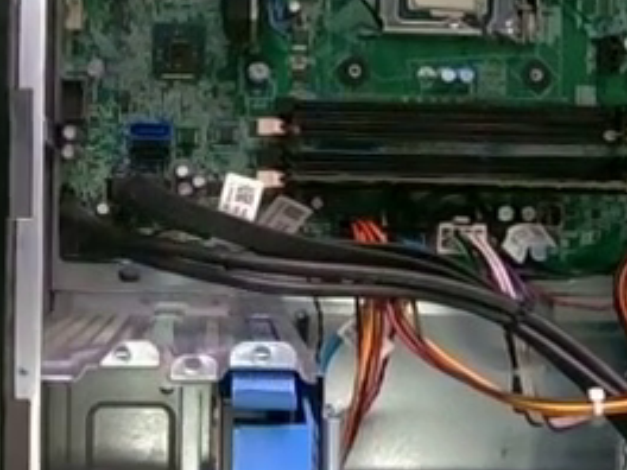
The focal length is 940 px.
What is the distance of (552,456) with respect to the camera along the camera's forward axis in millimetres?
414

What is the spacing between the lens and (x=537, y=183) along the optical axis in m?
0.367

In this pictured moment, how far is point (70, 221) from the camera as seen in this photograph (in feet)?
1.172

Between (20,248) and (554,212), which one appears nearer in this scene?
(20,248)

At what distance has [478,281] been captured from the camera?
0.335 meters

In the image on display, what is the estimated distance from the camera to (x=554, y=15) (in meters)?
0.393

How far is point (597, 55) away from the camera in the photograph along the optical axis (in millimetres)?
394

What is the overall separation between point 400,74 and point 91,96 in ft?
0.412

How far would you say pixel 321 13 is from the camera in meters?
0.382

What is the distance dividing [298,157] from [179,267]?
80 millimetres

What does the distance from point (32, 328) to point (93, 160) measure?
15.7 cm

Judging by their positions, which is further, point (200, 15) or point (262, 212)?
point (200, 15)

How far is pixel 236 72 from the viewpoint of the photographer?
0.379 m

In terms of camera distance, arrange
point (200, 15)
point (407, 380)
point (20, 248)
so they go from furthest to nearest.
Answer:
point (407, 380), point (200, 15), point (20, 248)

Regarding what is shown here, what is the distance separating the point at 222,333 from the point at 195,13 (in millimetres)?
141

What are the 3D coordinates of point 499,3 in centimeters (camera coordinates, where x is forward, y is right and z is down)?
(38.3, 7.4, -9.3)

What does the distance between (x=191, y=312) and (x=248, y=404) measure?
0.140 metres

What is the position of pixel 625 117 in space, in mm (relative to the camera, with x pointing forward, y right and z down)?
(382, 123, -47)

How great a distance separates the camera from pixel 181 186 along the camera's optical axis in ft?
1.206

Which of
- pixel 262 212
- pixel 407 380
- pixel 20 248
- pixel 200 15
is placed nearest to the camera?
pixel 20 248

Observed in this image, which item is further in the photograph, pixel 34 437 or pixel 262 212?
pixel 262 212

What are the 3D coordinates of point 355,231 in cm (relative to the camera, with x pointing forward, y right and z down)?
(35.9, 1.5, -0.2)

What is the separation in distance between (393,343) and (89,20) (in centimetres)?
18.5
